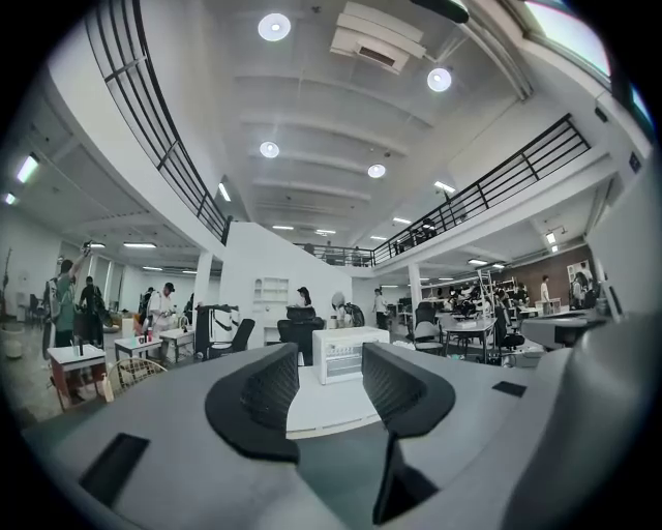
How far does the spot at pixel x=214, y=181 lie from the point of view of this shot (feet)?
11.7 feet.

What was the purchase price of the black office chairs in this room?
The purchase price of the chairs cannot be determined from the photo.

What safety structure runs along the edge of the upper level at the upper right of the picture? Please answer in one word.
Railing

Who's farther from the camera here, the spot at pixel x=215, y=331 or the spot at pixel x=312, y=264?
The spot at pixel x=312, y=264.

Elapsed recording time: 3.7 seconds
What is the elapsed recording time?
The elapsed recording time is 3.7 seconds.

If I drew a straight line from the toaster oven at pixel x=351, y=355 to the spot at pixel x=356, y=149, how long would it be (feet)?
20.5 feet.

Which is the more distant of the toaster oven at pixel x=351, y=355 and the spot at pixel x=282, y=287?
The spot at pixel x=282, y=287.

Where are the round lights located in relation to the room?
On the ceiling.

